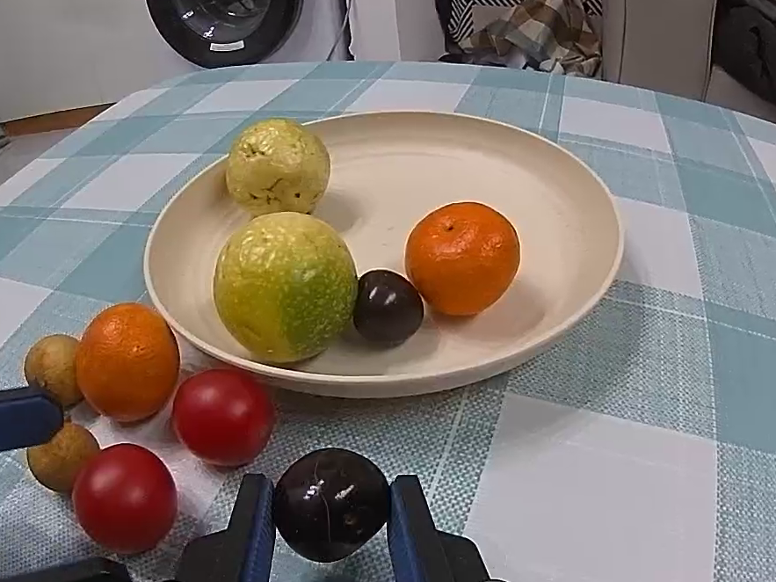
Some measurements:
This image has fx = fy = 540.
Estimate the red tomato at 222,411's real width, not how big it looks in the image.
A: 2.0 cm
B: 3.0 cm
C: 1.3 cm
B: 3.0 cm
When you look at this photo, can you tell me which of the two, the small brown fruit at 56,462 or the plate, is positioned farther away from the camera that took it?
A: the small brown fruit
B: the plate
B: the plate
